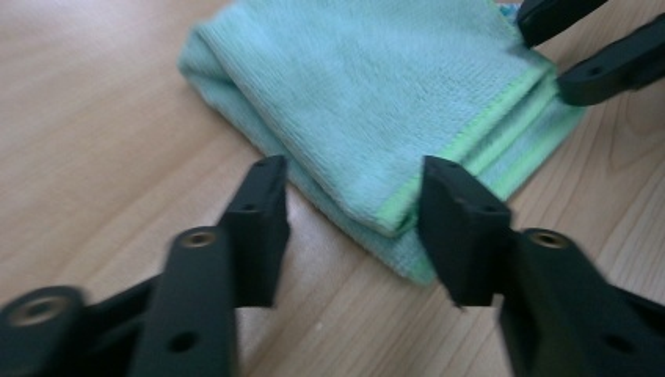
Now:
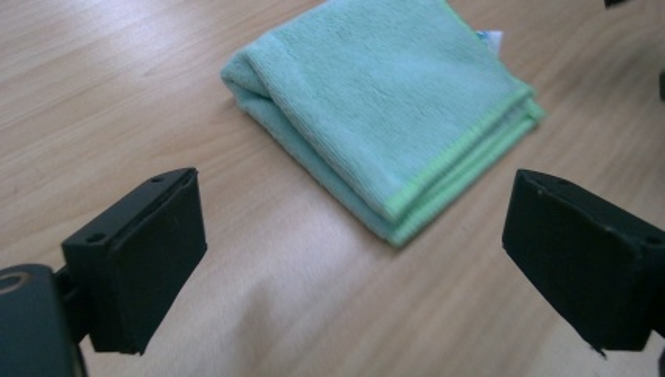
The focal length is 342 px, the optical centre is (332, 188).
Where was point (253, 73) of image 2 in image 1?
moved
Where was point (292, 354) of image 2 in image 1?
[125, 234]
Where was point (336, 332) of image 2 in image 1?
[177, 211]
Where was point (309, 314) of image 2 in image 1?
[150, 196]
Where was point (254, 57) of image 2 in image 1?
moved
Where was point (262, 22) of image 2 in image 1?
out of view
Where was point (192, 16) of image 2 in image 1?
out of view
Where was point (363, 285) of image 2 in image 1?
[214, 166]
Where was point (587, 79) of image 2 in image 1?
out of view
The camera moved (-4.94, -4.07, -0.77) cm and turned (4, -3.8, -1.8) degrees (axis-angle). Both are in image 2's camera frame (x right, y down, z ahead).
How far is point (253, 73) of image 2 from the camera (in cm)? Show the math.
In image 1: it moved, so can't triangulate
Depth ≈ 16.5 cm
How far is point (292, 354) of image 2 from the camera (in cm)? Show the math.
In image 1: (125, 234)
Lens distortion: small
With the camera's turn undone = (125, 234) rotated by (-4, 3.8, 1.8) degrees = (151, 250)
Parallax in x = 151 - 292 = -141 px
Pixels from centre = 151 - 332 = -181 px
Depth = (focal length · move right - pixels from centre · move ahead) / parallax = (342 · (-4.94) - (-181) · (-0.77)) / (-141) = (-1689.48 - 139.37) / (-141) = -1828.85 / (-141) = 13.0 cm
